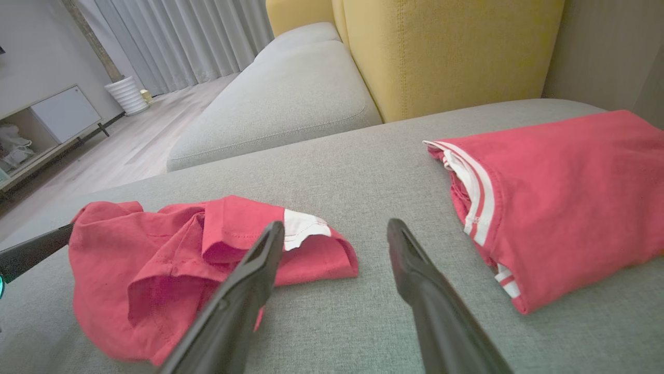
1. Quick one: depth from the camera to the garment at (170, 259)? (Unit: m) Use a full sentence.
Measured from the camera, the garment at (170, 259) is 0.181 m away.
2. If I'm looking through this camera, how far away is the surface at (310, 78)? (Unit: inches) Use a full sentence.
The range from the camera to the surface at (310, 78) is 30.3 in.
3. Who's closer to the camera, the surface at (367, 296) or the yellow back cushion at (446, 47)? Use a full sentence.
Looking at the surface at (367, 296) and the yellow back cushion at (446, 47), what sits nearer the lens is the surface at (367, 296).
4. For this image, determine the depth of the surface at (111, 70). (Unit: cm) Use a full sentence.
The surface at (111, 70) appears at a camera distance of 275.9 cm.
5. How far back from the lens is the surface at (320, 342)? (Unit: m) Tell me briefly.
The depth of the surface at (320, 342) is 0.176 m.
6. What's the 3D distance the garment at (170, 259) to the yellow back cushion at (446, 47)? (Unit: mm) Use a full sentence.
The distance of the garment at (170, 259) from the yellow back cushion at (446, 47) is about 519 mm.
